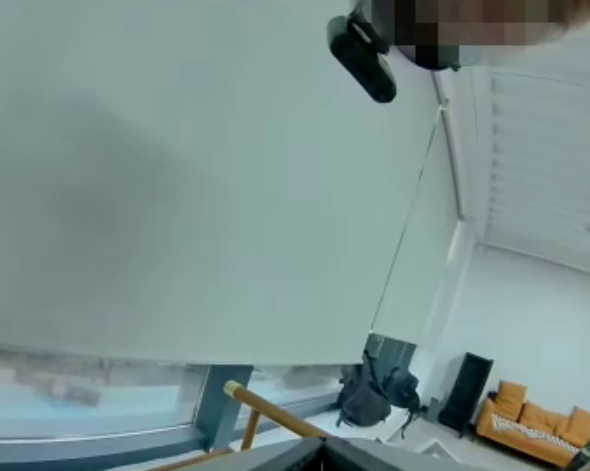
> Pixel column 178, row 246 vs pixel column 489, row 293: is the first one farther from the camera?
no
> What's the depth to pixel column 500, row 384?
245.3 cm
> Relative to the camera, is pixel column 109, row 109 farther off than pixel column 217, row 173?
no
> Pixel column 281, row 189 or pixel column 528, row 456: which one is farther away from the camera?
pixel column 528, row 456
> Now find how far pixel column 109, row 109 is from pixel column 178, row 246.
28.5 cm
> How much distance lies between pixel column 281, row 189 and pixel column 528, row 456, point to point?
391.7 cm
